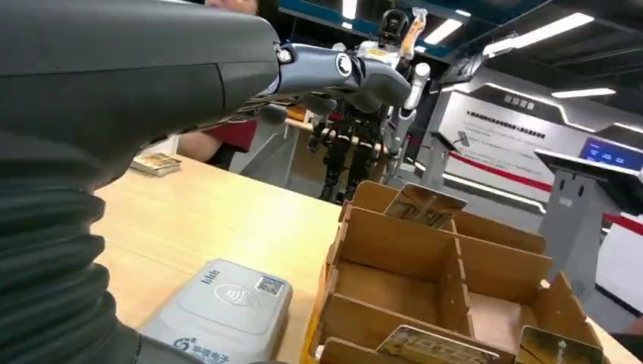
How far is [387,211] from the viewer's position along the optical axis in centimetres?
29.4

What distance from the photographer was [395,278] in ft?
1.002

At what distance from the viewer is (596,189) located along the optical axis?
1.194m

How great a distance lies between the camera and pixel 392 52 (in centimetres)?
193.6

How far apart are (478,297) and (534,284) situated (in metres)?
0.054

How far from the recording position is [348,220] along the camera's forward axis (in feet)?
0.942

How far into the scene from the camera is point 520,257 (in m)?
0.297

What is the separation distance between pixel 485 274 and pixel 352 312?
0.158 m

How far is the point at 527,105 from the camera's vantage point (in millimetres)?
4441

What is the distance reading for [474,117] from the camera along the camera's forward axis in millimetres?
4502

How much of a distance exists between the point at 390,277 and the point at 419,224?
58 mm

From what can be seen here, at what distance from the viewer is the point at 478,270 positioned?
30.4cm

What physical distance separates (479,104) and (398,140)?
3.041m

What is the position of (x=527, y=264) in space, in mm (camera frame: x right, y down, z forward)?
(186, 75, 299)

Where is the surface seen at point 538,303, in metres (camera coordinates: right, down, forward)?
(0.200, 0.113, 0.303)

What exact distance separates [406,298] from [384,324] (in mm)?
76

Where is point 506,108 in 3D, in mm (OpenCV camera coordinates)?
(2479, -1040, 4465)

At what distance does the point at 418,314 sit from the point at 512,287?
104mm
